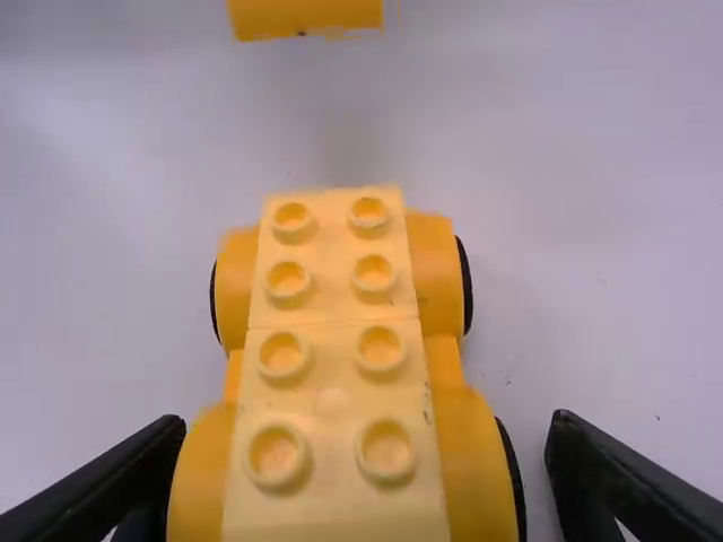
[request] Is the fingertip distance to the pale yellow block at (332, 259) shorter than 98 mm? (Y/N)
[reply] Y
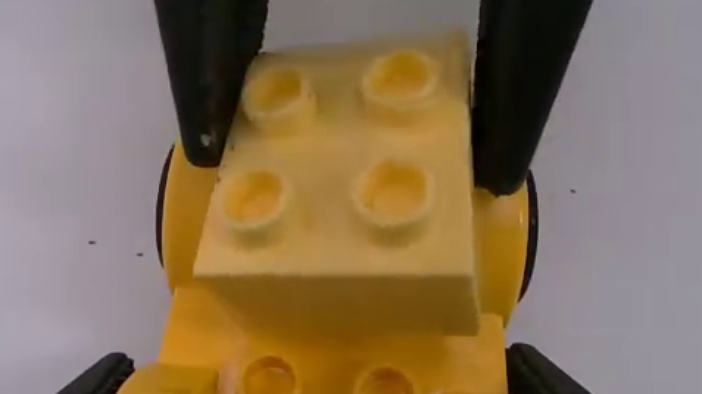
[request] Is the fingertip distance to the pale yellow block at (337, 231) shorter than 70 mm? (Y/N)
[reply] Y
